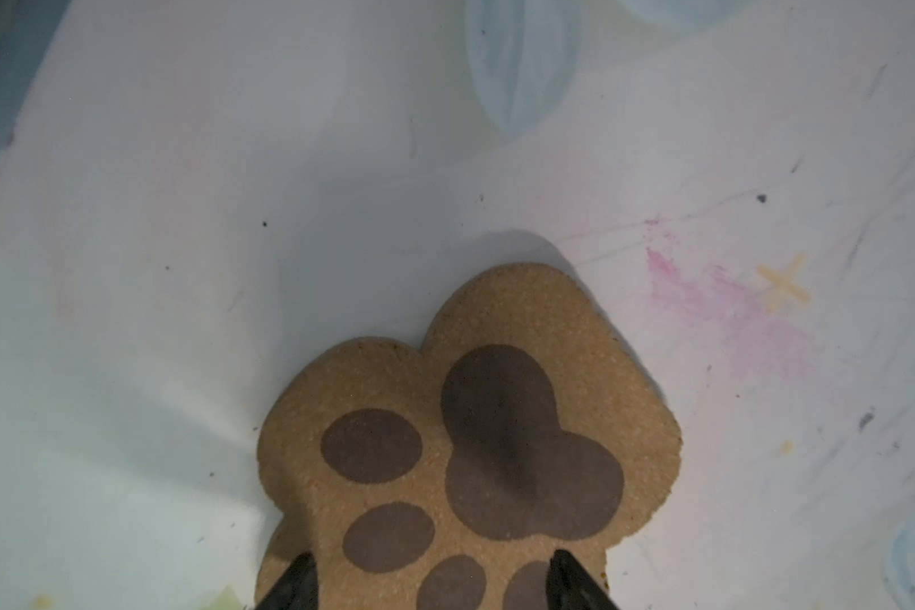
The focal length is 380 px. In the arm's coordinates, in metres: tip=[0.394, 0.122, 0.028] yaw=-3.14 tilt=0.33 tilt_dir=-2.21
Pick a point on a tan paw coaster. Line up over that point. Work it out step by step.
Tan paw coaster: pixel (466, 449)
Spot straight below the gripper: (424, 515)
Gap right in the image ≈ 0.012 m
Gap up in the image ≈ 0.017 m
Image right, in the arm's axes = (cos(yaw), sin(yaw)) = (cos(-3.14), sin(-3.14)) = (-1.000, -0.002)
Image up, in the arm's axes = (-sin(yaw), cos(yaw)) = (0.002, -1.000)
Move = gap right × image right + gap up × image up = 0.012 × (-1.000, -0.002) + 0.017 × (0.002, -1.000) = (-0.012, -0.017) m
New position = tip + move = (0.394, 0.122) + (-0.012, -0.017) = (0.382, 0.105) m
Distance to move = √((-0.012)² + (-0.017)²) = 0.021 m
Lined up to begin with (within 0.02 m)? 0.021 ≥ 0.02, so no
